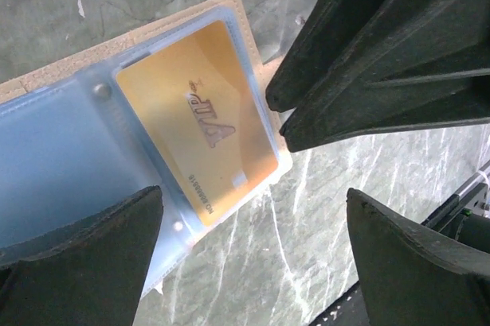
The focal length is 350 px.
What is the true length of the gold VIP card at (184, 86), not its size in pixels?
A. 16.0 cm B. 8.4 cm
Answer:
B
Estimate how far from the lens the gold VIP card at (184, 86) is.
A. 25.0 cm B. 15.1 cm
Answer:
B
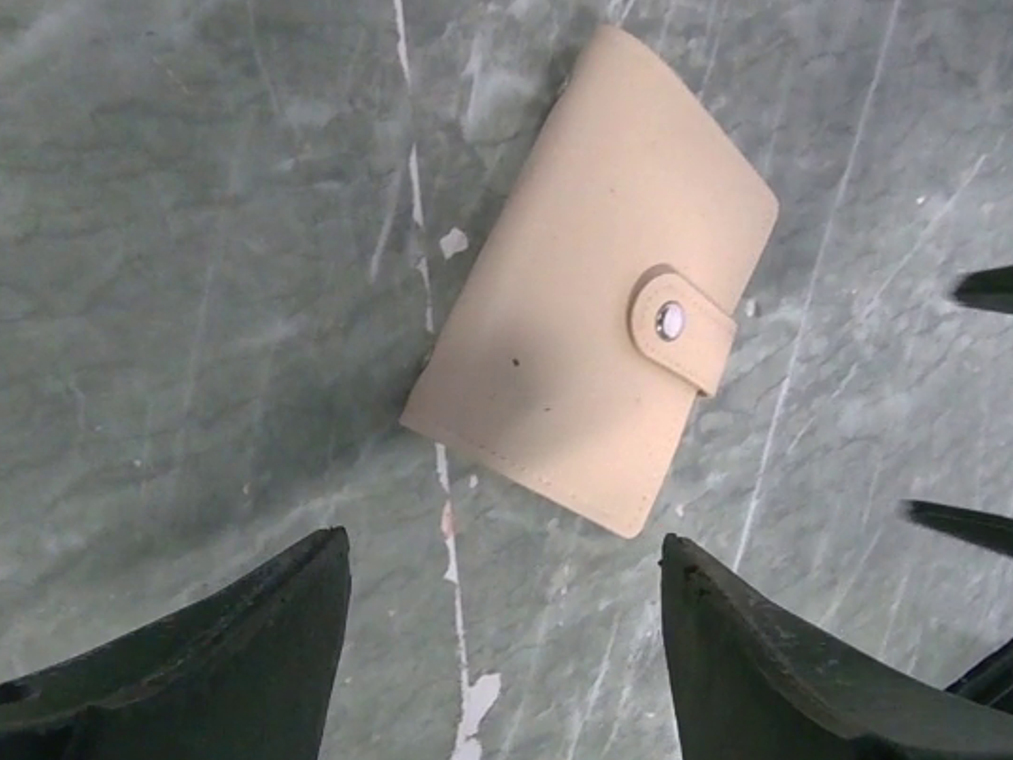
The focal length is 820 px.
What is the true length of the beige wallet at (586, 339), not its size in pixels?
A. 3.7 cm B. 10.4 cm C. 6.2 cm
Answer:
B
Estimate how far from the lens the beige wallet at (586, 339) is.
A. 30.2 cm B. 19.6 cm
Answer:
B
